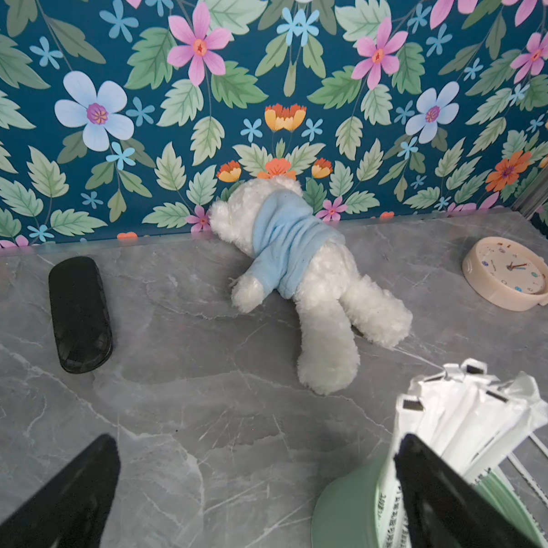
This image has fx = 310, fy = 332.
[request] Check the distance from my fingertips to the black oblong case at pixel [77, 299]. A rough figure will do. Answer in a sentence.
[reply] The separation between the fingertips and the black oblong case measures 37 cm.
[request] How far forward must the end effector still travel before its fingertips come level with the plush bear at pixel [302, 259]? A rough figure will do. Answer in a sentence.
[reply] Along the tool axis, the plush bear sits beyond the tool tip by 29 cm.
[request] Horizontally speaking, is the plush bear right of the tool tip? Write 1 for yes and 0 for no.
[reply] 1
